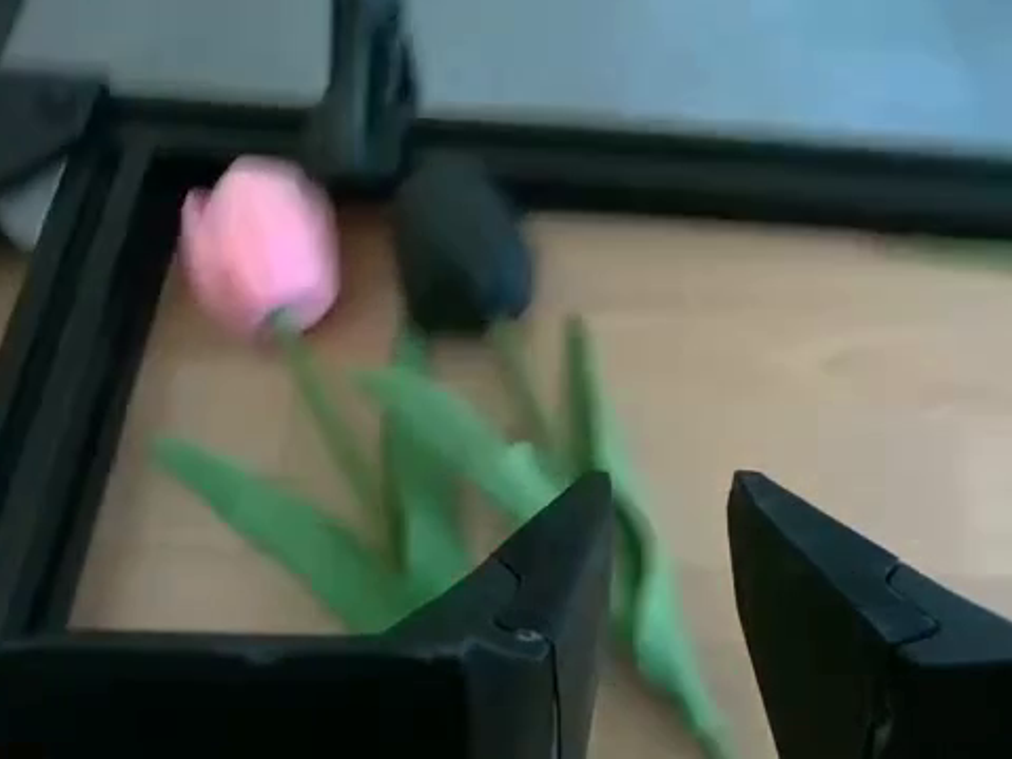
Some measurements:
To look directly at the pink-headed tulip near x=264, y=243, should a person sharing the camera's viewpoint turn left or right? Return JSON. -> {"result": "left"}
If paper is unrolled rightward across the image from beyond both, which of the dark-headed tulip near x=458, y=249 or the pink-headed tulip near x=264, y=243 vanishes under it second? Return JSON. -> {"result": "the dark-headed tulip"}
